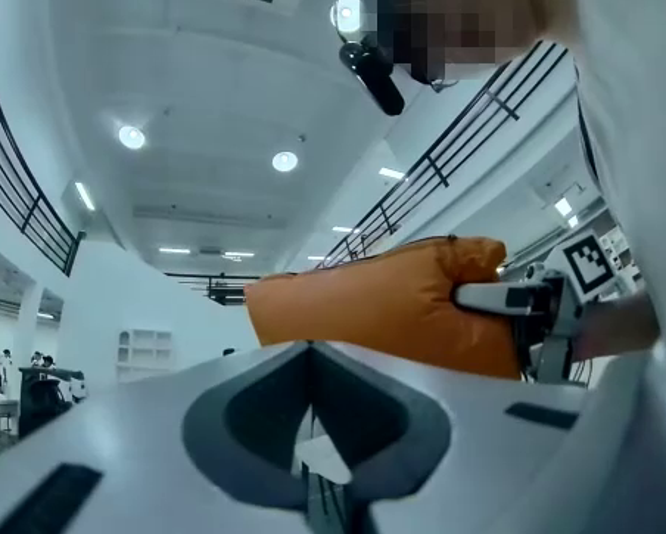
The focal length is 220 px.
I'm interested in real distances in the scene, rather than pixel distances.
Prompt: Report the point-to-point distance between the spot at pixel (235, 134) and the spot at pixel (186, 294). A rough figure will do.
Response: It comes to 3.6 m.

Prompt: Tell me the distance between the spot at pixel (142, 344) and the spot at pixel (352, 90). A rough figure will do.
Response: Close to 6.4 m.

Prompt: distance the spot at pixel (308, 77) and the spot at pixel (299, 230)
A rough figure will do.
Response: roughly 4.8 m

